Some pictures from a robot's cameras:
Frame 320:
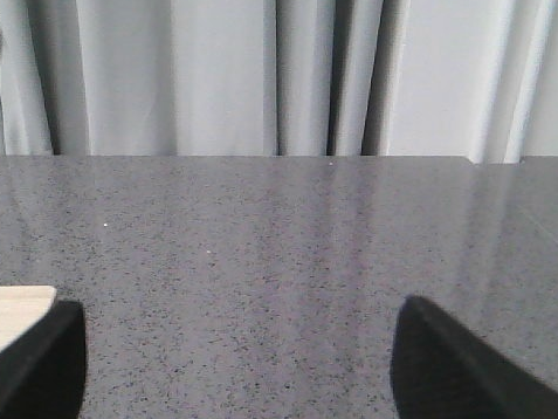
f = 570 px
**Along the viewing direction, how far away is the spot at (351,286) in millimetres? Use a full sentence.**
Relative to the camera, the spot at (351,286) sits at a depth of 500 millimetres.

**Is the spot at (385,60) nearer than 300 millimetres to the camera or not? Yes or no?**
No

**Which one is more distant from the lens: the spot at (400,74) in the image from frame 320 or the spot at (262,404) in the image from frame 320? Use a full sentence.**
Depth comparison of the spot at (400,74) in the image from frame 320 and the spot at (262,404) in the image from frame 320: the farther is the spot at (400,74) in the image from frame 320.

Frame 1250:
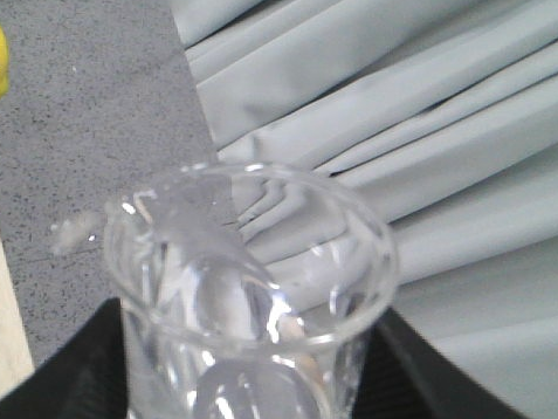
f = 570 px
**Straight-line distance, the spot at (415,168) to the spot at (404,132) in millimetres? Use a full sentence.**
Taking depth into account, the spot at (415,168) and the spot at (404,132) are 34 millimetres apart.

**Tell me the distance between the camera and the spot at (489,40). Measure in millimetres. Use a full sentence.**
Relative to the camera, the spot at (489,40) sits at a depth of 515 millimetres.

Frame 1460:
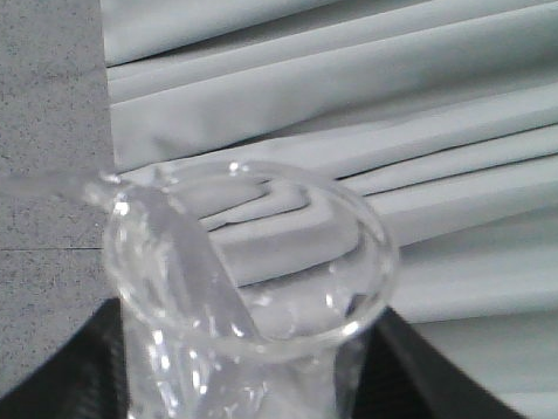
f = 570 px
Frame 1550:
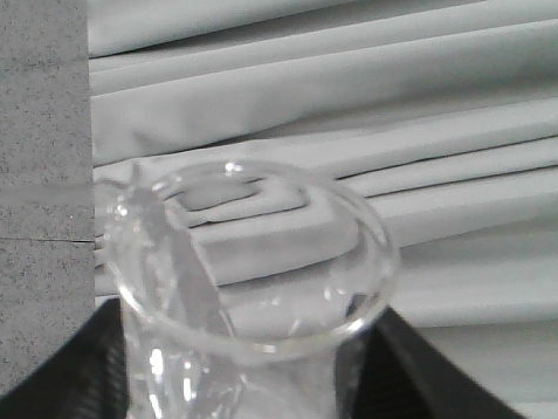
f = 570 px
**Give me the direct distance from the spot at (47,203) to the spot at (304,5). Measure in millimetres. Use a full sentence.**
Measured in 3D, the distance from the spot at (47,203) to the spot at (304,5) is 333 millimetres.

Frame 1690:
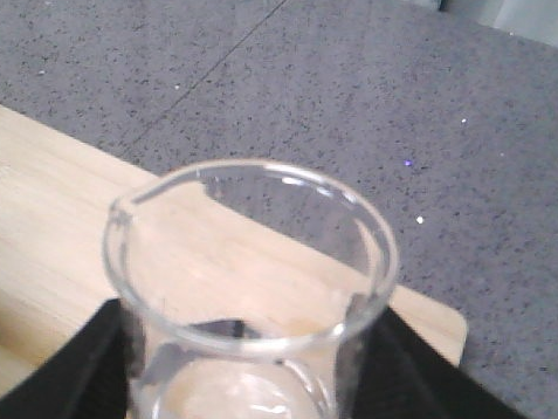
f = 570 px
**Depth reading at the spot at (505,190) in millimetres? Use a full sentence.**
Measured from the camera, the spot at (505,190) is 361 millimetres away.

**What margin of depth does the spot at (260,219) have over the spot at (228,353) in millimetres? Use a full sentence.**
The difference in camera distance, the spot at (260,219) minus the spot at (228,353), is 36 millimetres.

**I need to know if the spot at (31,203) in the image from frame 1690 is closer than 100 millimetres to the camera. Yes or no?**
No

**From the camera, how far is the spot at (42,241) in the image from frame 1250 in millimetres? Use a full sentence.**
The distance from the camera to the spot at (42,241) in the image from frame 1250 comes out to 385 millimetres.

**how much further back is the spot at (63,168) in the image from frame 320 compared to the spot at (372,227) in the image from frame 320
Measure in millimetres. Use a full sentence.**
The extra depth of the spot at (63,168) in the image from frame 320 over the spot at (372,227) in the image from frame 320 is 102 millimetres.

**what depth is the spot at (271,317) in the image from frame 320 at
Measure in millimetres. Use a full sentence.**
The distance from the camera to the spot at (271,317) in the image from frame 320 comes out to 456 millimetres.

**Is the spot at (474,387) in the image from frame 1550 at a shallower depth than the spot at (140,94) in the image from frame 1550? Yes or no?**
Yes

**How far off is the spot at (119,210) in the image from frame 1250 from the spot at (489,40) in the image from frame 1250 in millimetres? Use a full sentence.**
The distance separating the spot at (489,40) in the image from frame 1250 and the spot at (119,210) in the image from frame 1250 is roughly 425 millimetres.

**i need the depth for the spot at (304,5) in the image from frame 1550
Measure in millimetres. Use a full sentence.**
Judging by eye, the spot at (304,5) in the image from frame 1550 is 606 millimetres from the camera.

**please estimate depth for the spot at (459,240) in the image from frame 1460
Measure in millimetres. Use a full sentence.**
The depth at the spot at (459,240) in the image from frame 1460 is 572 millimetres.

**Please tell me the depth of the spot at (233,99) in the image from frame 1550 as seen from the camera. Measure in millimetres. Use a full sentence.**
The distance between the lens and the spot at (233,99) in the image from frame 1550 is 597 millimetres.

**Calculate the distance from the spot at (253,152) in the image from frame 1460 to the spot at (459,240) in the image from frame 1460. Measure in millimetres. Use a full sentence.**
In the real scene, the spot at (253,152) in the image from frame 1460 and the spot at (459,240) in the image from frame 1460 are separated by 225 millimetres, point to point.

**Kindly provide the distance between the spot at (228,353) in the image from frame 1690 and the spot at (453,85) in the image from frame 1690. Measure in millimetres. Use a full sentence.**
The direct distance between the spot at (228,353) in the image from frame 1690 and the spot at (453,85) in the image from frame 1690 works out to 397 millimetres.

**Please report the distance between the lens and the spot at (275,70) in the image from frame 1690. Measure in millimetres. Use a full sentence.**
Looking through the camera, the spot at (275,70) in the image from frame 1690 is about 418 millimetres away.

